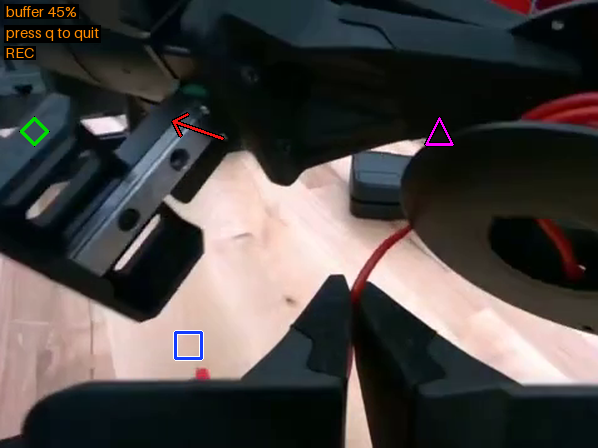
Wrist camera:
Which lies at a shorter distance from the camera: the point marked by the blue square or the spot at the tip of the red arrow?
the spot at the tip of the red arrow
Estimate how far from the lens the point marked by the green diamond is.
8.3 centimetres
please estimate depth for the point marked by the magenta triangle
10.0 centimetres
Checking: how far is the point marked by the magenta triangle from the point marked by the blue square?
23.5 centimetres
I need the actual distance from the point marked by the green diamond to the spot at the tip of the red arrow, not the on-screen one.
3.6 centimetres
